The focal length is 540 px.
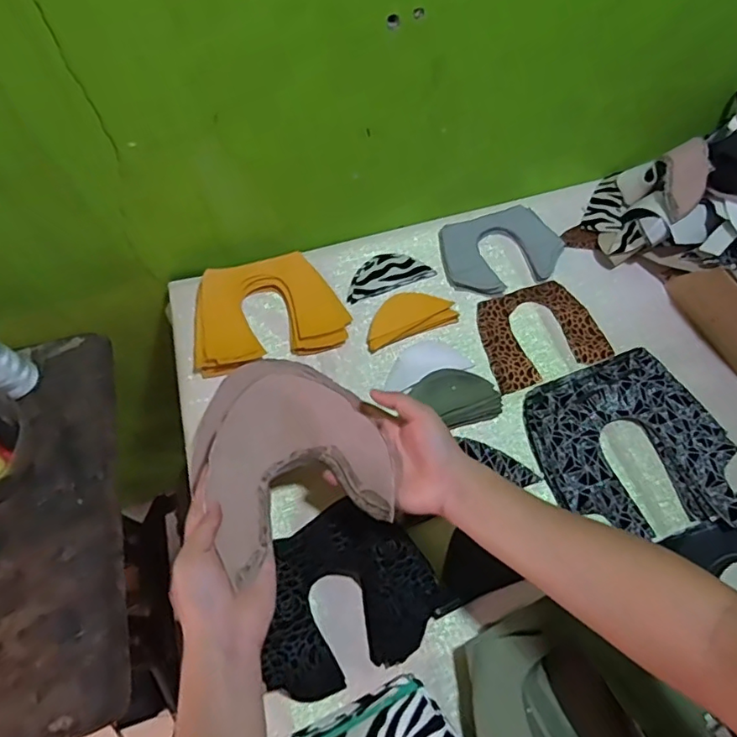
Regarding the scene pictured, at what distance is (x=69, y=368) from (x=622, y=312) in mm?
654

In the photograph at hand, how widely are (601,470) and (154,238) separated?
0.554m

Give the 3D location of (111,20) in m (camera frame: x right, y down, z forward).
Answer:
(-0.195, -0.267, 0.405)

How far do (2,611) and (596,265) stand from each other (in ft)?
2.351

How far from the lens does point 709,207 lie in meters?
0.593

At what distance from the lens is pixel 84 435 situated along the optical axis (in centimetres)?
62.8

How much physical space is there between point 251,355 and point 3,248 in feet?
0.893

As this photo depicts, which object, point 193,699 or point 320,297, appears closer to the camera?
point 193,699

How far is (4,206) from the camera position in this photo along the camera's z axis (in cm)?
55.0

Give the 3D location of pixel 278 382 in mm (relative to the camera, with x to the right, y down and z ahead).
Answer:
(-84, 9, 543)

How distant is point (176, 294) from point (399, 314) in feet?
0.882

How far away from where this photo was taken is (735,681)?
0.305 metres

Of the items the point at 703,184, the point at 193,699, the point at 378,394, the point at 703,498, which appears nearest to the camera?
the point at 193,699

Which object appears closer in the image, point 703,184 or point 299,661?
point 299,661

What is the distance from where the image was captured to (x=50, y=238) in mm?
600

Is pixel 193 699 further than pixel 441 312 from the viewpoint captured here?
No

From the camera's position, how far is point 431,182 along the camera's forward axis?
2.265 ft

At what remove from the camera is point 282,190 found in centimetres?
59.4

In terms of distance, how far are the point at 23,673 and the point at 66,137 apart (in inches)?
18.33

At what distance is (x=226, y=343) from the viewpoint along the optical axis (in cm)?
63.0

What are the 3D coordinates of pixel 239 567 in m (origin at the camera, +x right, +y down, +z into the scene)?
(-0.094, 0.145, 0.443)

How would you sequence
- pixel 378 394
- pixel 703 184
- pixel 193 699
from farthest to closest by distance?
pixel 703 184 → pixel 378 394 → pixel 193 699

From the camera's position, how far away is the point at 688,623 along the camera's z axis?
1.067 ft
